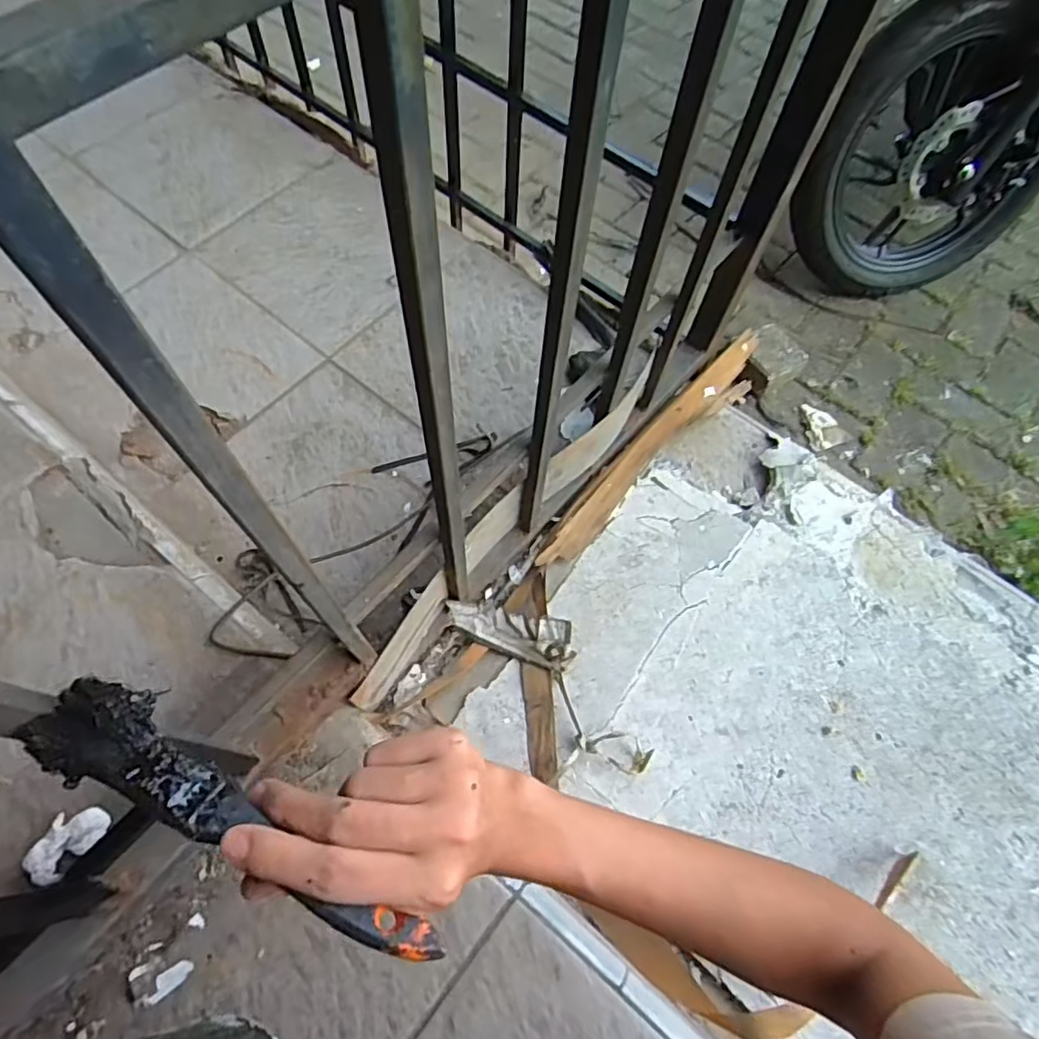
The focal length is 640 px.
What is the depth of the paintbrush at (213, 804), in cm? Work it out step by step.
Opposite edges: (16, 726), (445, 955)
Physical span parallel to the image plane ~ 18.9 cm
Apparent span = sqrt((445 - 16)**2 + (955 - 726)**2) = 486 px
Distance from the camera = focal length * physical span / apparent span = 640 * 18.9 / 486 = 24.9 cm
